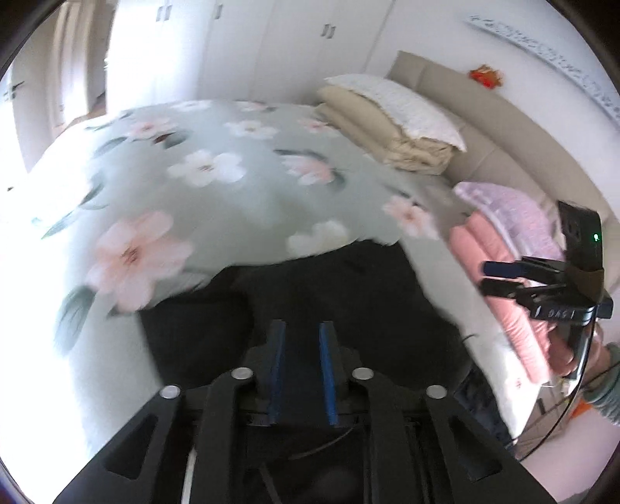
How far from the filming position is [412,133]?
71.6 cm

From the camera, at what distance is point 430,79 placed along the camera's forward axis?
38.30 inches

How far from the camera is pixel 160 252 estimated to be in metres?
0.356

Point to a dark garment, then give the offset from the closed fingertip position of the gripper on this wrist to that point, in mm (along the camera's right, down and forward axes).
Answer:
(310, 294), offset (8, 12, 237)

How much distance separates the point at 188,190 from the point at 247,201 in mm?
136

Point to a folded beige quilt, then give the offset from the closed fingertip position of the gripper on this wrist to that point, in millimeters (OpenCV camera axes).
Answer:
(391, 128), offset (331, -549, 634)

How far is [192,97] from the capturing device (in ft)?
4.448

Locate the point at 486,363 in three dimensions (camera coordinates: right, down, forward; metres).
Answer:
(0.422, 0.233, 0.404)

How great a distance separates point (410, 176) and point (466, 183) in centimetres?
34.5

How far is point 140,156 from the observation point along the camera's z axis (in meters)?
0.505

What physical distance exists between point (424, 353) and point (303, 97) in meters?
2.044

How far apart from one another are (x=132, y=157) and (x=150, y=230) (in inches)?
13.04

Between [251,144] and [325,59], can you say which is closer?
[251,144]

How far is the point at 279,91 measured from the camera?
155.4 centimetres

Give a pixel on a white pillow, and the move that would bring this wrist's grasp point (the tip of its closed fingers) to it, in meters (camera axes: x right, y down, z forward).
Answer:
(403, 104), offset (0.402, -0.686, 0.631)

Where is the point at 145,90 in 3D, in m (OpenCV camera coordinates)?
(-1.196, -1.304, 1.133)

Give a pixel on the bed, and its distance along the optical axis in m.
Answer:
(217, 202), 0.467 m

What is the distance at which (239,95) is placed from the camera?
1.488 m

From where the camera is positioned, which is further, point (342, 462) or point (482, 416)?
point (482, 416)

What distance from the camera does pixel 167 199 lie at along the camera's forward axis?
43.2 cm

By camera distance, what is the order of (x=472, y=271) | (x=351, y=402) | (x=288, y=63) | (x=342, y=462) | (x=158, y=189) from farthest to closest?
(x=288, y=63)
(x=472, y=271)
(x=158, y=189)
(x=342, y=462)
(x=351, y=402)
